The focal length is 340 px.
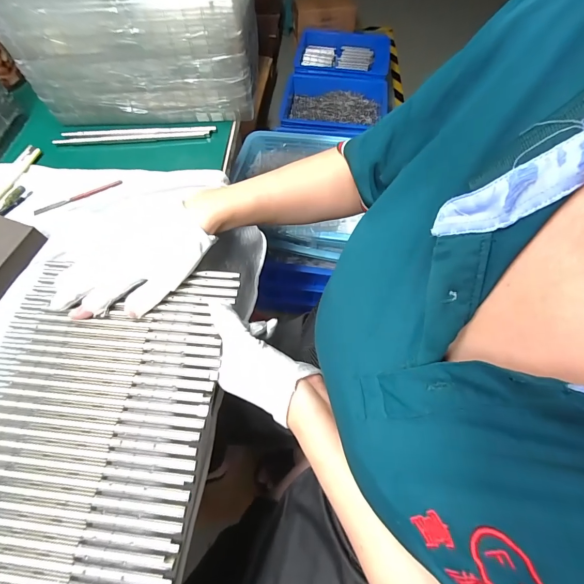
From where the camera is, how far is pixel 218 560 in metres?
0.474

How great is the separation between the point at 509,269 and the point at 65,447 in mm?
345

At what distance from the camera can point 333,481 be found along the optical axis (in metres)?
0.270

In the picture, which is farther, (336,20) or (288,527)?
(336,20)

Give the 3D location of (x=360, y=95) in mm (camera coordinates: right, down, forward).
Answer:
(285, -818, 1334)

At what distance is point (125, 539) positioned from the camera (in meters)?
0.261

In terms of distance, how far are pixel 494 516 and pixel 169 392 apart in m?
0.243

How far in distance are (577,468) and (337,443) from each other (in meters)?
0.152

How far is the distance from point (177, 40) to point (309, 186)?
222mm

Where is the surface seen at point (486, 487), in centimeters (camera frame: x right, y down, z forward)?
(9.3, 9.2, 17.2)

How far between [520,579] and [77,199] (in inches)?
19.29

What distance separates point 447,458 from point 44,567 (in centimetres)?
28.6

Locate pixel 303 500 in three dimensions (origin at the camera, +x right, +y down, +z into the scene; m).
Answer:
(0.014, 0.267, 0.464)

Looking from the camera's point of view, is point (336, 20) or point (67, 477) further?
point (336, 20)

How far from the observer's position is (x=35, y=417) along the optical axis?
0.295 m

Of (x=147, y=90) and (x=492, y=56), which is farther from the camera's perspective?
(x=147, y=90)

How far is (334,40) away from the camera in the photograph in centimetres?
141.2

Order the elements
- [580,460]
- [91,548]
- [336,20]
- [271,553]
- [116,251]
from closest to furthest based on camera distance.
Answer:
[580,460]
[91,548]
[116,251]
[271,553]
[336,20]

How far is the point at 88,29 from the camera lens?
1.104 feet

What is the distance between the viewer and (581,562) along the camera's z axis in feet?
0.475

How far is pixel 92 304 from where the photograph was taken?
0.321m

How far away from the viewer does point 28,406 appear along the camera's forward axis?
29.9cm

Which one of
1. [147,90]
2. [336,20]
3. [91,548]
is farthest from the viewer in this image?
[336,20]
